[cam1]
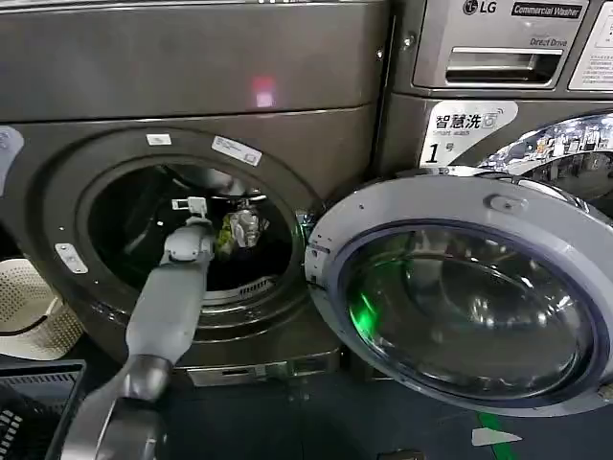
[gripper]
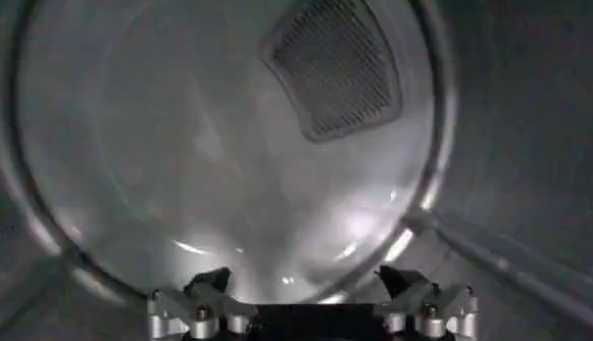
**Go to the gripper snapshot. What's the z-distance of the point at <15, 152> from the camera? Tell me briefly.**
I'd estimate 44.7 centimeters.

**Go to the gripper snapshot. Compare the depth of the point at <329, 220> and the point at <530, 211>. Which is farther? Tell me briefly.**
Farther: the point at <329, 220>

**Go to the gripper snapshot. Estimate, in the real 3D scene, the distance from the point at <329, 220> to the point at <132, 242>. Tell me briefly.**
About 32.4 centimeters apart.

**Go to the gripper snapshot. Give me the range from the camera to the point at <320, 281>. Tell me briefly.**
It's roughly 58.4 centimeters from the lens.

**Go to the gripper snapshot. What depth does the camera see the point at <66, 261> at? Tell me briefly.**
Looks like 47.9 centimeters.

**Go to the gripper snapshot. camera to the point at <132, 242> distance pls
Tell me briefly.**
About 53.1 centimeters.

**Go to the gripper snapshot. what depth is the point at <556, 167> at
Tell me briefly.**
Close to 39.1 centimeters.

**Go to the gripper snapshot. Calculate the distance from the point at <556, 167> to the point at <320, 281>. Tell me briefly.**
Looks like 37.4 centimeters.

